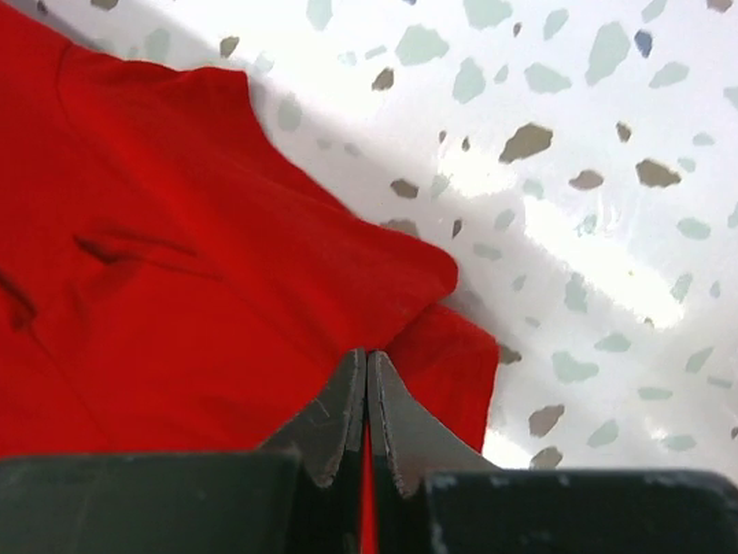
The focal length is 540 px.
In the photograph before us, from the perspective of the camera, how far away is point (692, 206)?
23.9cm

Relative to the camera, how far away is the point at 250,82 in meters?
0.28

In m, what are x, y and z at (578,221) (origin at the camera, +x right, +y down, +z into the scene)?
(0.097, -0.026, 0.250)

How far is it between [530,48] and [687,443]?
198mm

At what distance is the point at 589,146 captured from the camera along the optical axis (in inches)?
9.67

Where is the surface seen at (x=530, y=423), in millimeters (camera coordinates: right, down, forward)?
(80, 73, 265)

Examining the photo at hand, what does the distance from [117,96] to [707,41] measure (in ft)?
0.89

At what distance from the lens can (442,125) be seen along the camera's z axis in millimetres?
258

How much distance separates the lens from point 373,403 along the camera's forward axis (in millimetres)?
107

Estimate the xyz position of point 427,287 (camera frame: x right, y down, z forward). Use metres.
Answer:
(0.027, 0.005, 0.252)

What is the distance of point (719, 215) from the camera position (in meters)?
0.24

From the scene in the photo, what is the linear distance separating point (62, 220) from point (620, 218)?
0.29 meters

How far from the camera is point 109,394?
300 millimetres

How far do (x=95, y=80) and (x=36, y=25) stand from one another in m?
0.05

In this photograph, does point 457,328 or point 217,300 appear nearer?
point 457,328

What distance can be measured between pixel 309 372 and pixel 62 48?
210mm

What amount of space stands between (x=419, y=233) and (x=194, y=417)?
0.507 ft

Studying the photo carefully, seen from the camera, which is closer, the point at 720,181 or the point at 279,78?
the point at 720,181

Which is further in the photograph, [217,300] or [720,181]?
[217,300]

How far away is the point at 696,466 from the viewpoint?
25.0cm

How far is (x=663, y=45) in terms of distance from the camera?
0.771ft
